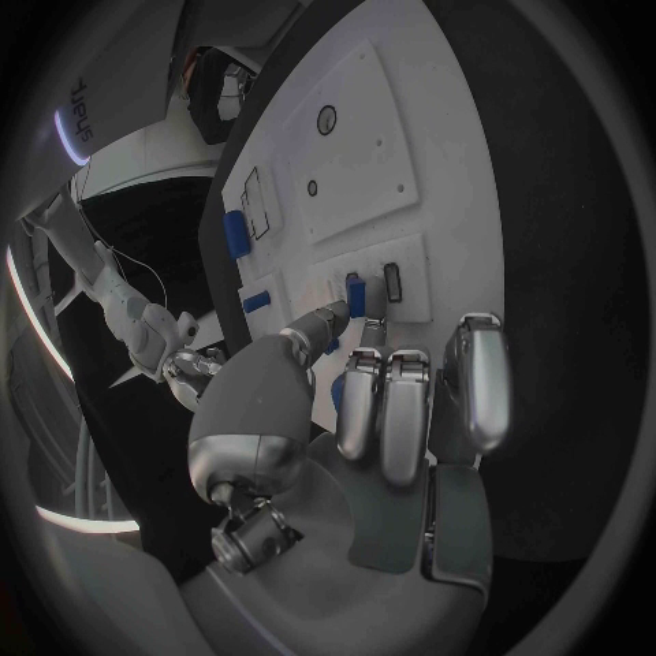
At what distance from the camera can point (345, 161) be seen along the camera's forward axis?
0.118 metres

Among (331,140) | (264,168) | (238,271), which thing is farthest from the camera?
(238,271)

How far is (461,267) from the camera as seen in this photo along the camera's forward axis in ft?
0.321

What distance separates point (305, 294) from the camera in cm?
21.2

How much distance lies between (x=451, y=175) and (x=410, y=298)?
7.0cm

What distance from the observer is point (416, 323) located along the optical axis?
5.19 inches

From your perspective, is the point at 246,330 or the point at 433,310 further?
the point at 246,330

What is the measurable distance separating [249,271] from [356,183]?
0.237 metres

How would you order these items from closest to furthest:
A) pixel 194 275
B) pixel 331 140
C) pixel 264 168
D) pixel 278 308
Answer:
pixel 331 140
pixel 264 168
pixel 278 308
pixel 194 275

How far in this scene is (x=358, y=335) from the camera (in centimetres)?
17.6

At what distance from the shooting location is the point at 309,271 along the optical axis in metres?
0.182

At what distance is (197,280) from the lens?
1.208m

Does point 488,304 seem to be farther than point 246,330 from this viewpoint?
No

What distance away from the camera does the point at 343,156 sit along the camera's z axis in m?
0.117

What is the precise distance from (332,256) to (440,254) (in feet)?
0.307

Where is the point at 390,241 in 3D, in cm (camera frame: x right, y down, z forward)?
(4.0, -4.8, 11.8)

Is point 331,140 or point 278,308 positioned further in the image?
point 278,308

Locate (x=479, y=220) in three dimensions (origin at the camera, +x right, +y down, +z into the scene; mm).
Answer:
(87, -51, 82)

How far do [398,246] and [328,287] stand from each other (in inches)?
2.95

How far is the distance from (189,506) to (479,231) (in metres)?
1.630

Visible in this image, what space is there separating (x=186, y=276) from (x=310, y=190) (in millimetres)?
1473

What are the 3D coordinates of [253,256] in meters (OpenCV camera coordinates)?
(-0.122, -0.091, 0.270)

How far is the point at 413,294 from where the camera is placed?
11.8 centimetres
